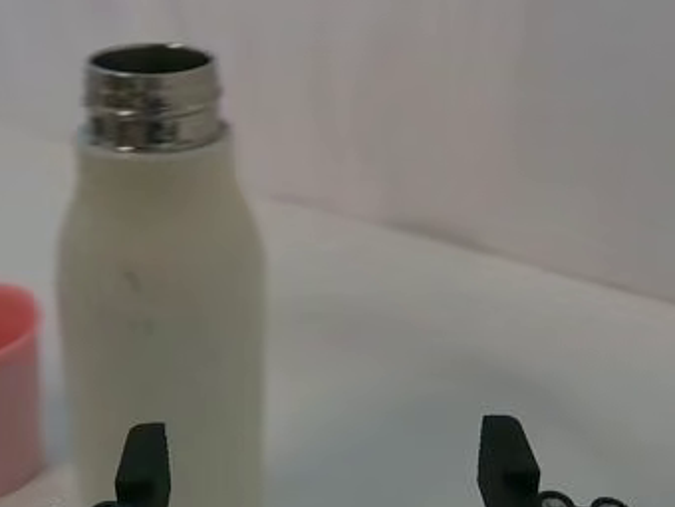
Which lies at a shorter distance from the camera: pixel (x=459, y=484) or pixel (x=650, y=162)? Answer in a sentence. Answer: Pixel (x=459, y=484) is closest.
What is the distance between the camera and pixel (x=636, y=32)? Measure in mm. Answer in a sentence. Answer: Its depth is about 483 mm.
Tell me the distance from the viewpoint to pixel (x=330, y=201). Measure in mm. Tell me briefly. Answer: About 646 mm from the camera.
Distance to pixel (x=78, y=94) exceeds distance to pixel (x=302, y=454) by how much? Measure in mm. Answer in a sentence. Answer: I'd say 305 mm.
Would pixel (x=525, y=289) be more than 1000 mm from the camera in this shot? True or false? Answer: False
